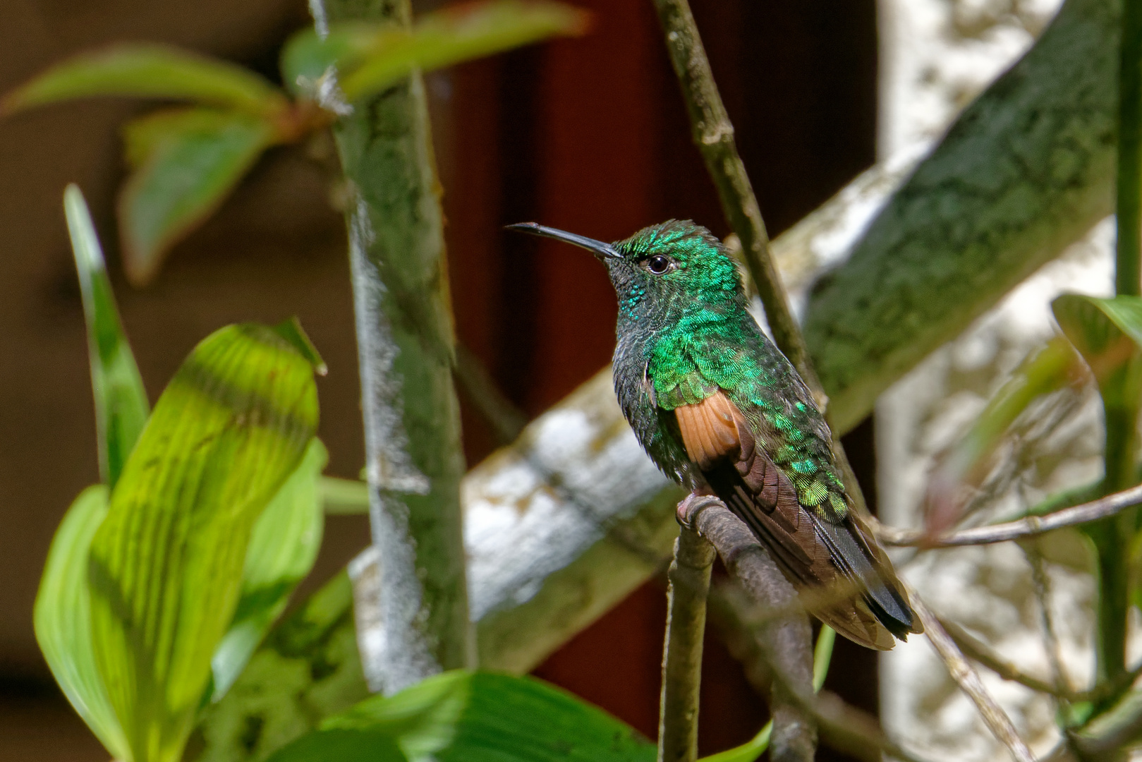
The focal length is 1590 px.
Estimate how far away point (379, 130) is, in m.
0.26
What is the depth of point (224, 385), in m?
0.26
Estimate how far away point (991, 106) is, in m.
0.32
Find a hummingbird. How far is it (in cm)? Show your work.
Location: (740, 422)
Endpoints: (535, 223), (887, 648)
Size in pixels = √((887 − 535)² + (648 − 223)²) = 552 px
Physical size ≈ 8.8 cm
Distance = focal length × physical size / size in pixels = 1590 × 8.8 / 552 = 25.3 cm
